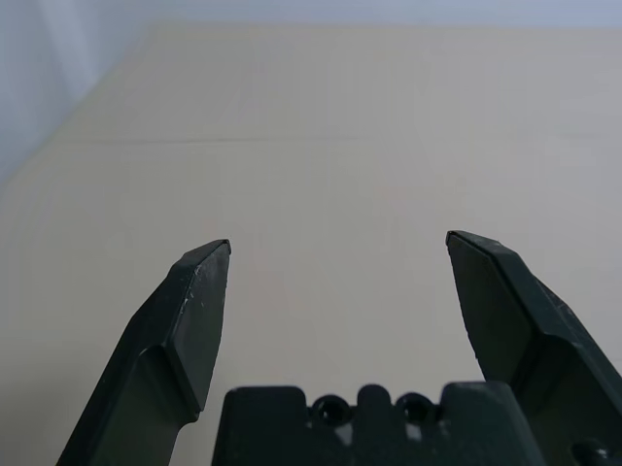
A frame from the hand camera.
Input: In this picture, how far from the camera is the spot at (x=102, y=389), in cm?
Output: It's 6.9 cm away.
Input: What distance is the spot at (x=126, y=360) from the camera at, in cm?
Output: Estimated at 7.3 cm.
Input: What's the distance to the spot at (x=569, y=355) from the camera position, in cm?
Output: Its depth is about 7.3 cm.
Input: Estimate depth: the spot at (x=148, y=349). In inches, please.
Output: It's roughly 3.0 in from the lens.
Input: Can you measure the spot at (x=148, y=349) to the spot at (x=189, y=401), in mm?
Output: roughly 19 mm
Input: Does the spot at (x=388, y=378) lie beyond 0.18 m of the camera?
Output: Yes
